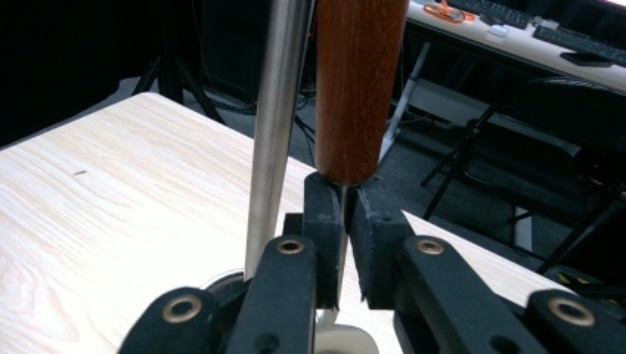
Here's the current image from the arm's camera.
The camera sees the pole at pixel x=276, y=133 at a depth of 15.7 cm.
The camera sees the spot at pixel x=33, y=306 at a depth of 31.0 cm.
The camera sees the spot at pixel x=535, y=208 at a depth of 99.2 cm.
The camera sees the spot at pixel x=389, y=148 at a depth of 182.3 cm.
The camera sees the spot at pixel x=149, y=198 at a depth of 43.2 cm.
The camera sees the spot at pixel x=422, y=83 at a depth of 160.2 cm.
